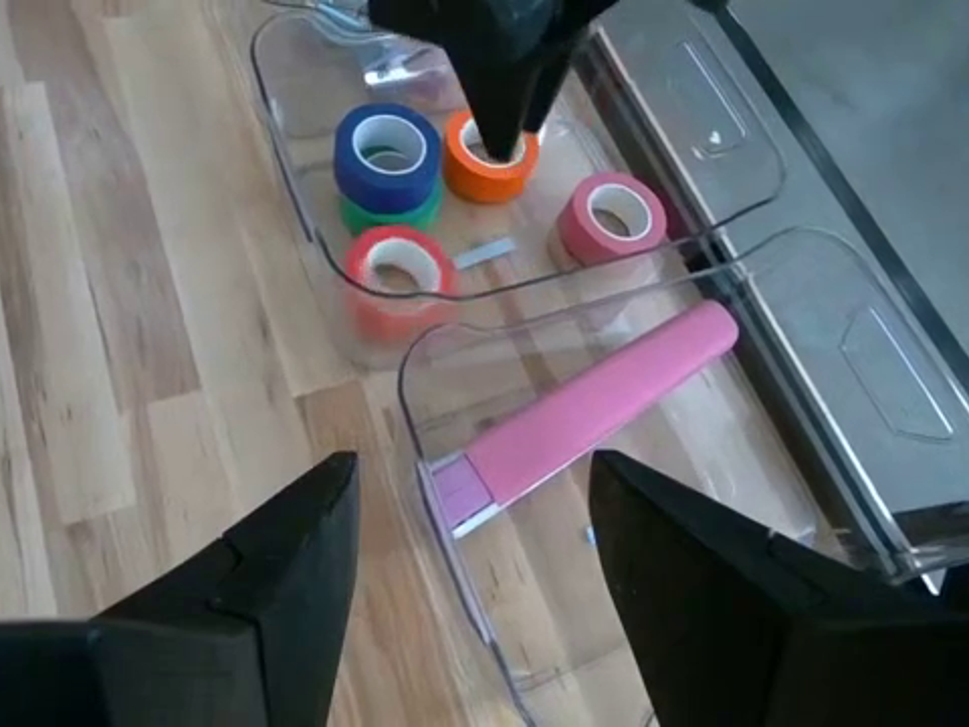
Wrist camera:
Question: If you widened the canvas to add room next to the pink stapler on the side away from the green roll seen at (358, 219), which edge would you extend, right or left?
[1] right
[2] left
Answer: 1

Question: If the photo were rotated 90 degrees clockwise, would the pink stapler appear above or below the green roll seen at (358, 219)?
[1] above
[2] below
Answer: 2

